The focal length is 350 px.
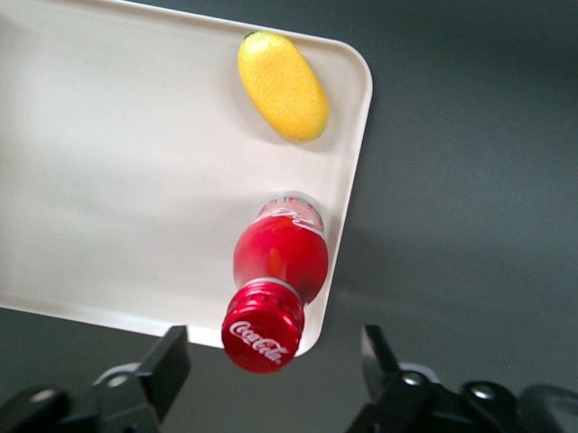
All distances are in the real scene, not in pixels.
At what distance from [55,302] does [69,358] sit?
0.06 metres

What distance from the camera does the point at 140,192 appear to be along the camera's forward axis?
0.963 feet

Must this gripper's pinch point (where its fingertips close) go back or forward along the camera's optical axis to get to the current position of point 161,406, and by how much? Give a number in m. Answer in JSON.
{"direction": "back", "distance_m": 0.039}

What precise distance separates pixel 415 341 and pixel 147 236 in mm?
258

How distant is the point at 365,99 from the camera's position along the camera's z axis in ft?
0.88

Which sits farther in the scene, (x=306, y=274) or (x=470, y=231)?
(x=470, y=231)

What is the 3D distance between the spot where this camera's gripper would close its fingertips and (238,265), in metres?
0.04

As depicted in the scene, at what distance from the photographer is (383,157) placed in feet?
0.93

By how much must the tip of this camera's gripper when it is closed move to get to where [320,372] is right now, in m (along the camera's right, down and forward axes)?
(0.035, 0.093, 0.171)

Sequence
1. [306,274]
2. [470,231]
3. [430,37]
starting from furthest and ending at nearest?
[470,231] > [430,37] > [306,274]

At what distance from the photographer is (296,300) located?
124 millimetres

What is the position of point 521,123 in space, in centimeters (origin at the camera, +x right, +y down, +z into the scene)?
(18.3, -7.5, 27.6)

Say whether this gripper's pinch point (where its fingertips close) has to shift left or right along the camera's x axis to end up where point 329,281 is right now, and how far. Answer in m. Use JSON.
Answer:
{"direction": "right", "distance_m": 0.041}

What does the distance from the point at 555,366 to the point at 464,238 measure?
0.15 meters

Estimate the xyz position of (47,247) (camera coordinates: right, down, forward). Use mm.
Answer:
(-218, 27, 305)

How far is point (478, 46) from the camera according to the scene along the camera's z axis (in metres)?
0.27

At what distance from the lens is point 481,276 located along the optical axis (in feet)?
0.99

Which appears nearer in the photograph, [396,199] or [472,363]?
[396,199]

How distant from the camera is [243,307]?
0.373 feet

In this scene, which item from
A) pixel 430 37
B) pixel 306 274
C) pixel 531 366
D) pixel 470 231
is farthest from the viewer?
pixel 531 366

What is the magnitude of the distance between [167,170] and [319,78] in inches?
5.68

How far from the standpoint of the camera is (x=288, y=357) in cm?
11.6

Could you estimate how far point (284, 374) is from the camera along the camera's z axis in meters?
0.33

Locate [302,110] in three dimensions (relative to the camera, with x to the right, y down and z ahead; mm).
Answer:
(7, -72, 234)

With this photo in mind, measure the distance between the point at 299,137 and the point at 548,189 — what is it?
0.21m

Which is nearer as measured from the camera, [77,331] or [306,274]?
[306,274]
